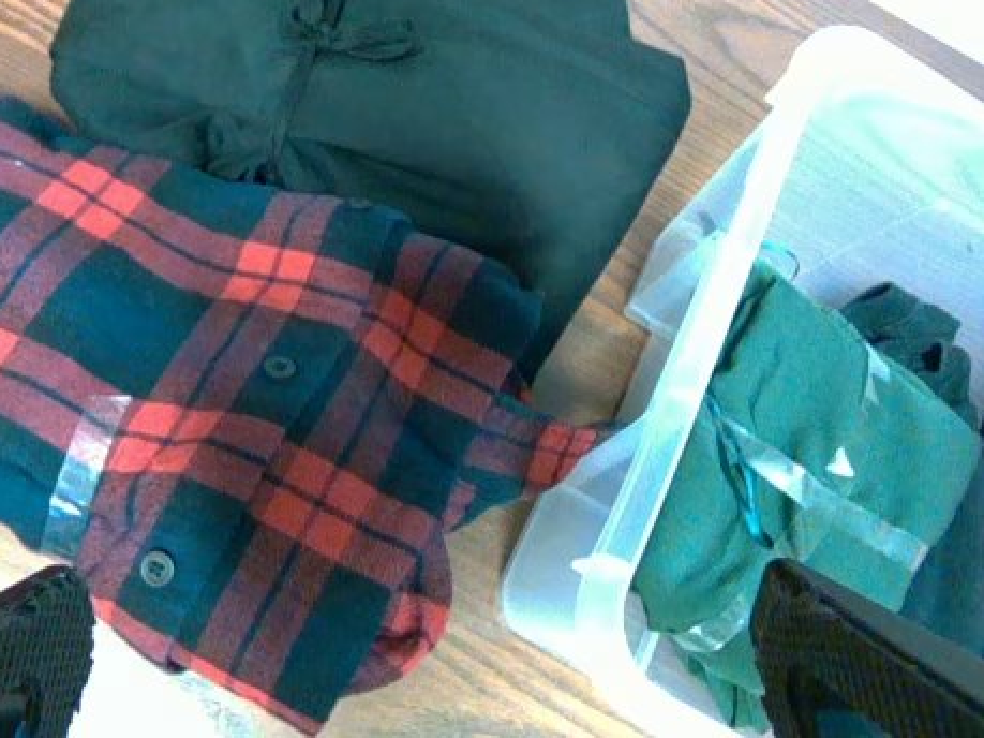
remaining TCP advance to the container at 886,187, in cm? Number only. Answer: 24.8
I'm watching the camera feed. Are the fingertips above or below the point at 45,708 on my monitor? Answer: above
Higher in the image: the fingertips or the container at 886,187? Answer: the container at 886,187
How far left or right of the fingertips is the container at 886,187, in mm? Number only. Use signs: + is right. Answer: +220
